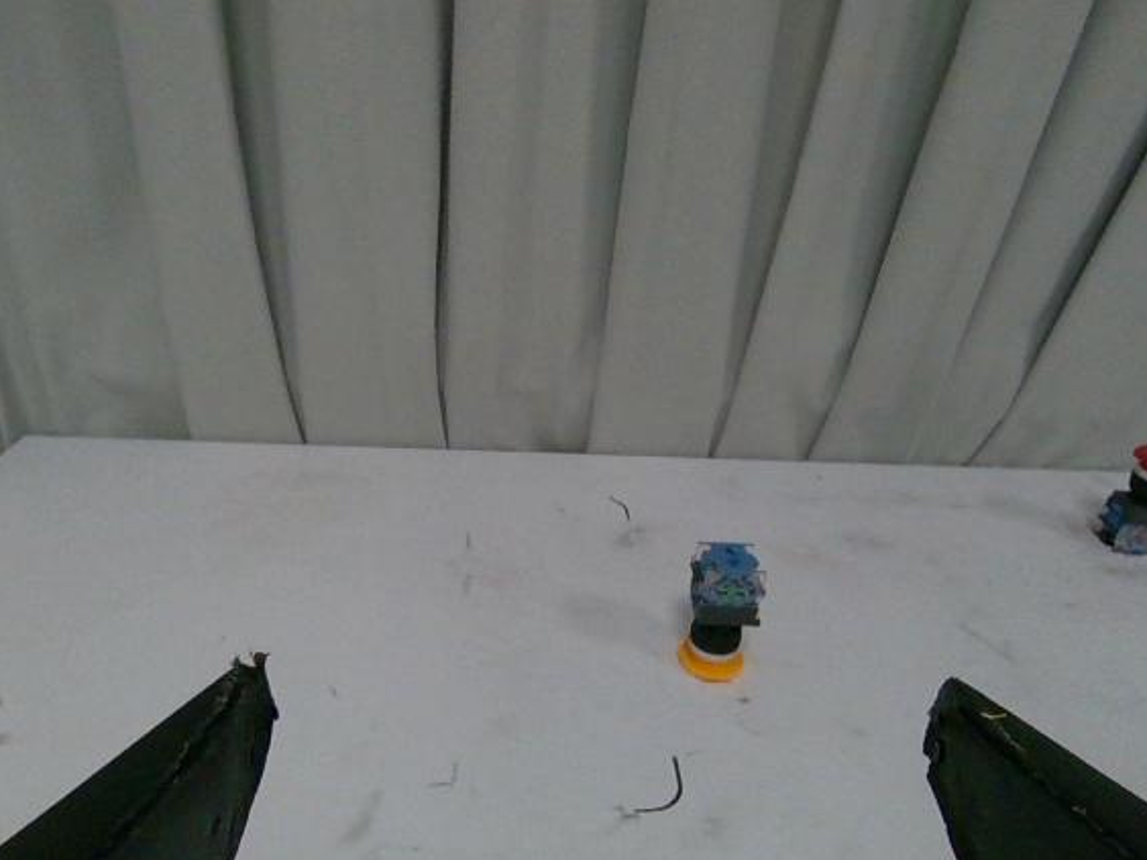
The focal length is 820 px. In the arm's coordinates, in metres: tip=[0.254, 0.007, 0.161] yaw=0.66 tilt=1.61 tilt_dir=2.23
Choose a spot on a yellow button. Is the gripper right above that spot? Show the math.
Yellow button: pixel (722, 608)
Where the gripper would land: below the picture
Error right in the picture ≈ 0.110 m
Error up in the picture ≈ 0.284 m
Picture right, in the arm's axes = (cos(yaw), sin(yaw)) = (cos(0.66), sin(0.66)) = (0.790, 0.613)
Picture up, in the arm's axes = (-sin(yaw), cos(yaw)) = (-0.613, 0.790)
Move = error right * picture right + error up * picture up = 0.110 * (0.790, 0.613) + 0.284 * (-0.613, 0.790) = (-0.087, 0.292) m
New position = tip + move = (0.254, 0.007) + (-0.087, 0.292) = (0.167, 0.299) m
Length of the move = sqrt((-0.087)^2 + 0.292^2) = 0.305 m
Lined up (within 0.02 m)? 0.305 >= 0.02, so no
